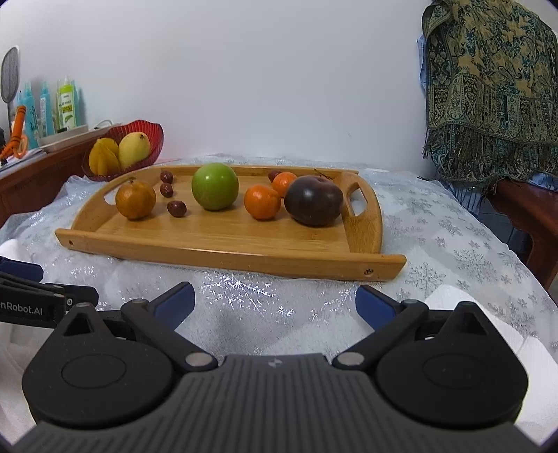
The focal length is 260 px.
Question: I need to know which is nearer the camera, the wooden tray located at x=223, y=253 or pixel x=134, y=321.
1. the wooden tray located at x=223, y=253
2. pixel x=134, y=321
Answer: 2

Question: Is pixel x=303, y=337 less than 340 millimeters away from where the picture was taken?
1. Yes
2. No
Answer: 1

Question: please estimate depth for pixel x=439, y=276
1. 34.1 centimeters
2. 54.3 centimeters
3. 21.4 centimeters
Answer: 3

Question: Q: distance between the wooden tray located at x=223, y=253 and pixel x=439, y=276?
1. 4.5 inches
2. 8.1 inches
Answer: 2

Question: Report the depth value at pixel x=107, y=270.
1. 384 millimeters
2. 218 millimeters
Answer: 2

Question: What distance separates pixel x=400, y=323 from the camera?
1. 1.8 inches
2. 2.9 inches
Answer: 2

